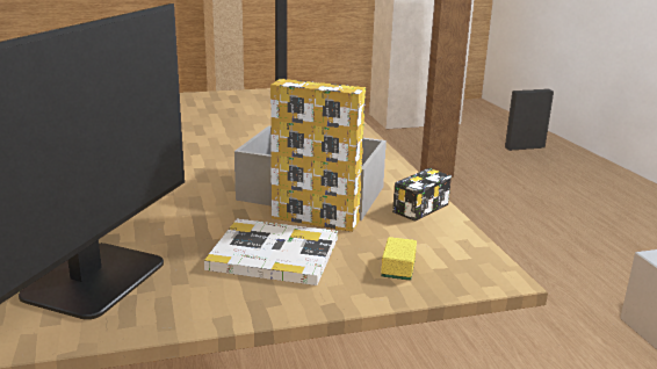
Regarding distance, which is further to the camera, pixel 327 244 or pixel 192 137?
pixel 192 137

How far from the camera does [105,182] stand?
1183 mm

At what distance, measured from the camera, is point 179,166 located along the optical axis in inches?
55.43

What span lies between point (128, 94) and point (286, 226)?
40.8cm

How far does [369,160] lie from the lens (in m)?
1.465

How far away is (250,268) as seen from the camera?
1.228 m

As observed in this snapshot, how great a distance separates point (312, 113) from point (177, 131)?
0.934 feet

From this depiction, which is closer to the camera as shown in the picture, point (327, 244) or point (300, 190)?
point (327, 244)

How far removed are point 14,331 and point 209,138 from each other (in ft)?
3.151

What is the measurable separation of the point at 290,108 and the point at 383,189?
38.2 centimetres

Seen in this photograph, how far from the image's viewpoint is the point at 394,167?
5.775 ft

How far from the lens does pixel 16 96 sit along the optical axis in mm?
960

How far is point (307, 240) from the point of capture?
1.324 m

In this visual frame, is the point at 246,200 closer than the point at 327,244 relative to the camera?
No

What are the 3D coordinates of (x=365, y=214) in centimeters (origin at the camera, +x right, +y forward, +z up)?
(8.1, 148.7, -6.5)

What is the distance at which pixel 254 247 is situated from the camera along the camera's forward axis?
1291 mm

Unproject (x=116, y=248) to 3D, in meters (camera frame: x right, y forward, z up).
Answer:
(-0.410, 1.297, -0.125)
